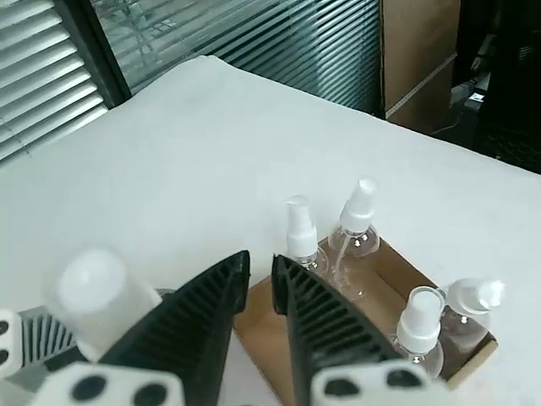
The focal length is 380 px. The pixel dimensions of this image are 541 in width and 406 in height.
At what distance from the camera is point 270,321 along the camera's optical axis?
0.370 meters

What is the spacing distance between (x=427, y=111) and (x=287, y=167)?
3.172 ft

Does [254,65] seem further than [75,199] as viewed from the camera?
Yes

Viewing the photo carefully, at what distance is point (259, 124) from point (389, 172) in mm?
207

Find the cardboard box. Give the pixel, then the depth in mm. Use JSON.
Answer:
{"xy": [389, 263], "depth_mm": 360}

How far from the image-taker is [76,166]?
0.579 m

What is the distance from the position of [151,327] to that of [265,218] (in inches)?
14.43

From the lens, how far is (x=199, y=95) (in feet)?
2.145

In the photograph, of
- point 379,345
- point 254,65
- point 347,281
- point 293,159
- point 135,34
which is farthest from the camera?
point 254,65

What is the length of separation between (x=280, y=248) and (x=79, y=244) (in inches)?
9.89

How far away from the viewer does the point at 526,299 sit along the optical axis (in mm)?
349

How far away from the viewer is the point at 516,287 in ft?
1.174

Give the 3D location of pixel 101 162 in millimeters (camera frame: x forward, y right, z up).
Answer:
(574, -245, 52)

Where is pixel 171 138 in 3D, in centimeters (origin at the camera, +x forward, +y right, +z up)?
(58.7, -14.5, 9.1)

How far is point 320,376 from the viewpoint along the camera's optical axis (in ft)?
0.254

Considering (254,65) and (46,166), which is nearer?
(46,166)

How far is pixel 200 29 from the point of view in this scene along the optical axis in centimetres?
77.6

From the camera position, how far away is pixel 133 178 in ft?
1.777
